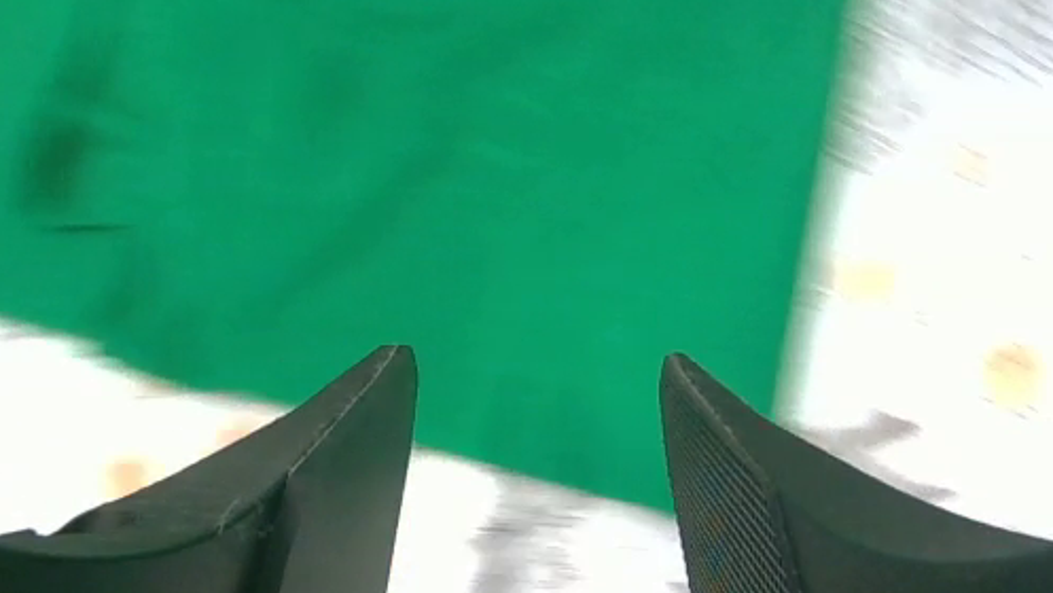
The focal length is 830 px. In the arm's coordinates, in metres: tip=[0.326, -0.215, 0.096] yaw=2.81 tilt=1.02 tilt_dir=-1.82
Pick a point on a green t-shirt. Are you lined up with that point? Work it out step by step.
Green t-shirt: pixel (407, 70)
Spot straight below the gripper: (571, 373)
Offset right in the picture ≈ -0.048 m
Offset up in the picture ≈ 0.087 m
Picture right, in the arm's axes = (cos(yaw), sin(yaw)) = (cos(2.81), sin(2.81)) = (-0.946, 0.326)
Picture up, in the arm's axes = (-sin(yaw), cos(yaw)) = (-0.326, -0.946)
Move = offset right × picture right + offset up × picture up = -0.048 × (-0.946, 0.326) + 0.087 × (-0.326, -0.946) = (0.017, -0.098) m
Target = tip + move = (0.326, -0.215) + (0.017, -0.098) = (0.343, -0.313) m
Length of the move = √(0.017² + (-0.098)²) = 0.099 m
Lined up (within 0.02 m)? 0.099 ≥ 0.02, so no
